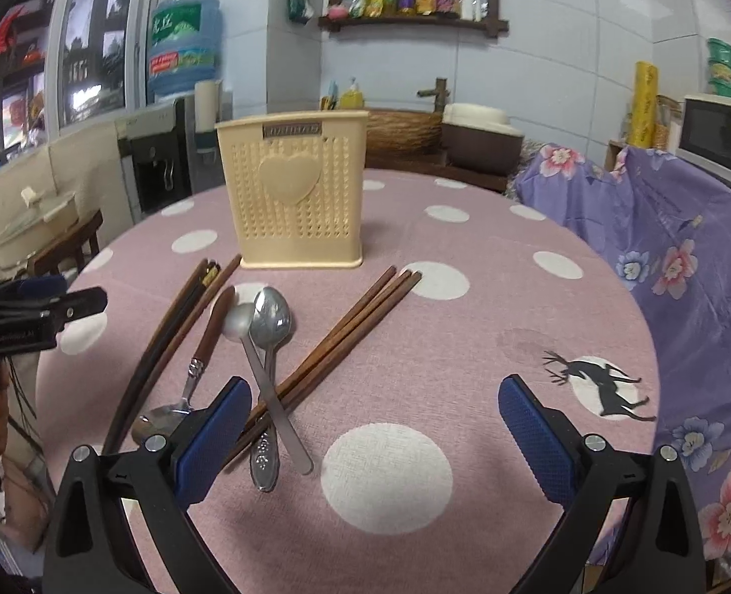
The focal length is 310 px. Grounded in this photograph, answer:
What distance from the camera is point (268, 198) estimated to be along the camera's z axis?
0.273 meters

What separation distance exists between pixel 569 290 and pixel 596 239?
1.693 feet

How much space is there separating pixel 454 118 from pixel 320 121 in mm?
624

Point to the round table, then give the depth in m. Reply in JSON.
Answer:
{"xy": [473, 318], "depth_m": 0.257}

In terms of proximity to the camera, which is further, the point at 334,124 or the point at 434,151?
the point at 434,151

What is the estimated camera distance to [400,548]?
11.2cm

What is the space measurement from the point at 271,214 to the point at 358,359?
16.6cm

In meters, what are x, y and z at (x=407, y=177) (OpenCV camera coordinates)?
(0.092, -0.264, 0.640)

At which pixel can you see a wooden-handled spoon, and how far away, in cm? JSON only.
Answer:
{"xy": [207, 338], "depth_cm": 21.8}

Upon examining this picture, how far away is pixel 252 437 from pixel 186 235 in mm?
357

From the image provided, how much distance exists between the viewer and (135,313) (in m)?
0.249

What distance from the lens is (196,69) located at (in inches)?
27.62

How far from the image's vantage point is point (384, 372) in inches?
8.23

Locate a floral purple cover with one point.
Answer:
(698, 247)

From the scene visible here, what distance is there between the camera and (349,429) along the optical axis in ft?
0.561

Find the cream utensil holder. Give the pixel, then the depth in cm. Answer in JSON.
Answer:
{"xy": [298, 187], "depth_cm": 26.6}

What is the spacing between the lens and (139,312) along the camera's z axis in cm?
25.0

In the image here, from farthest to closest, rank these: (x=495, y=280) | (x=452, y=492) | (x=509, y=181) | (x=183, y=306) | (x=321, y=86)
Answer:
(x=321, y=86) > (x=509, y=181) > (x=495, y=280) > (x=183, y=306) > (x=452, y=492)

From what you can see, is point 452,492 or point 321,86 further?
point 321,86

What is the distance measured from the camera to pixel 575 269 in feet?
1.091

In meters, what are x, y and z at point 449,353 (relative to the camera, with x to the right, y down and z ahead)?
(0.063, 0.043, 0.223)
